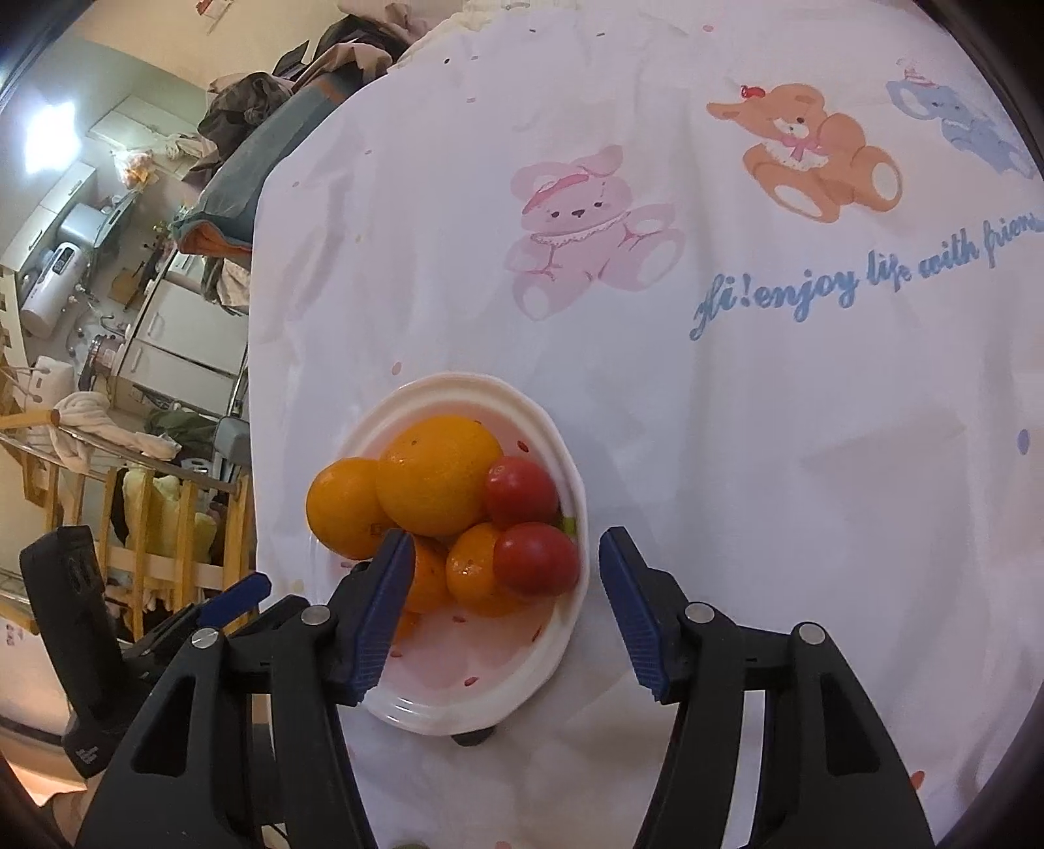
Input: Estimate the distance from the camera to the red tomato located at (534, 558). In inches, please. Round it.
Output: 6 inches
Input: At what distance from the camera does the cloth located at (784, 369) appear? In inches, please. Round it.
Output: 5 inches
